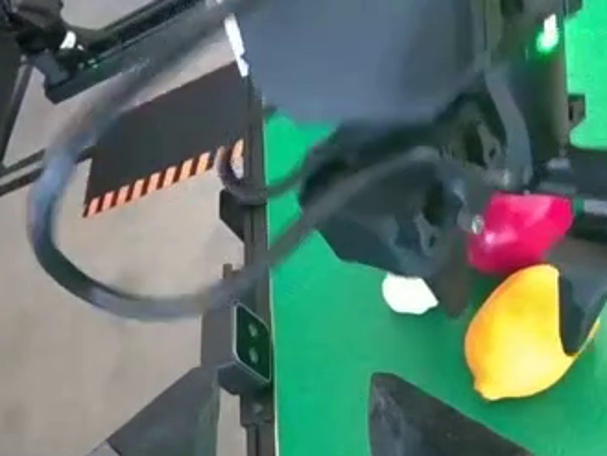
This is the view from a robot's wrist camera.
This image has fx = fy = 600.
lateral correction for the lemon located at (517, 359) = Right.
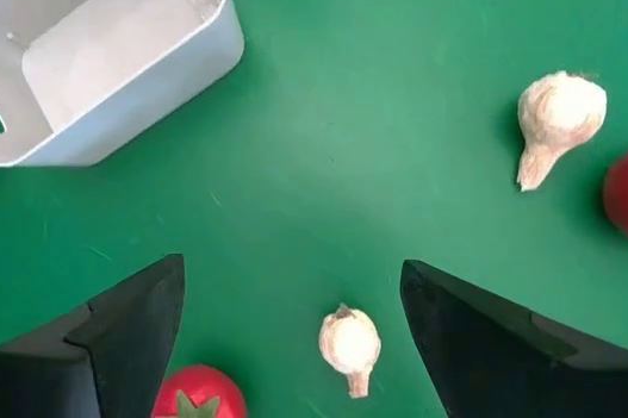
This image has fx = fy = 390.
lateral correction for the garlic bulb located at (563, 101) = Right.
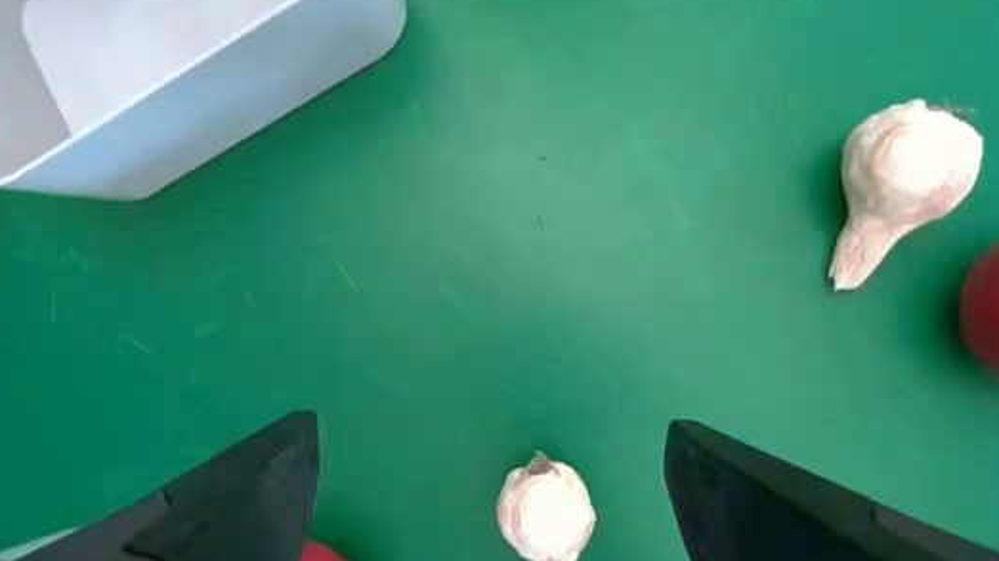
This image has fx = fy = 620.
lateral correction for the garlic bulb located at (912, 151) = Right.
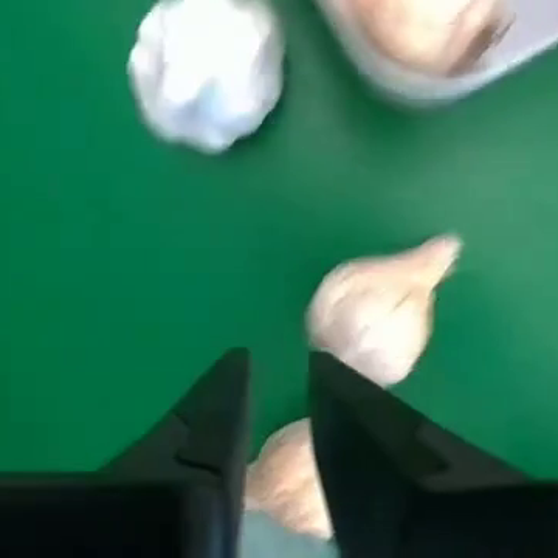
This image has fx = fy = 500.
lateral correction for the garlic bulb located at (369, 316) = Right.
